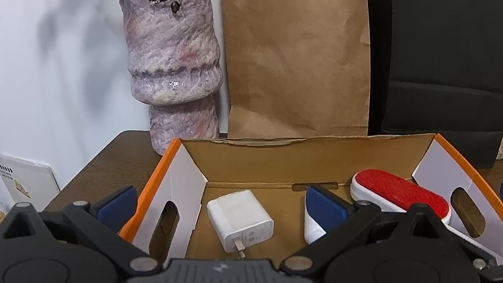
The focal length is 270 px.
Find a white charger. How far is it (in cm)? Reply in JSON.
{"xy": [240, 220], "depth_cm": 23.1}
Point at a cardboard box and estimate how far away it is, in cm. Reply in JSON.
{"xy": [309, 149], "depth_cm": 28.8}
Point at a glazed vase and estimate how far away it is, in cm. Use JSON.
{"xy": [172, 84], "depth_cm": 32.1}
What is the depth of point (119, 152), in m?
0.422
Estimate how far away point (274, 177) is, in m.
0.308
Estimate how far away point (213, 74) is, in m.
0.349
